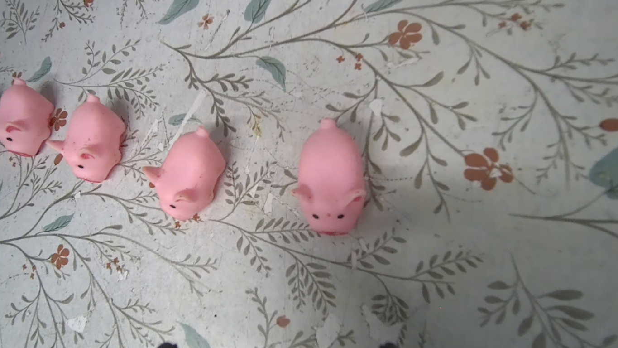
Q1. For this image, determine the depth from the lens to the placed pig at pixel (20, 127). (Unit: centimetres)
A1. I'd say 20.9 centimetres.

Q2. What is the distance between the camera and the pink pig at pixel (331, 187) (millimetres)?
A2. It's about 134 millimetres away.

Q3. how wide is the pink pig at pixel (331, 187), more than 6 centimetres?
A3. No.

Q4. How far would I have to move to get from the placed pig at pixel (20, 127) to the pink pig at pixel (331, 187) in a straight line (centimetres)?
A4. Around 21.7 centimetres, point to point.

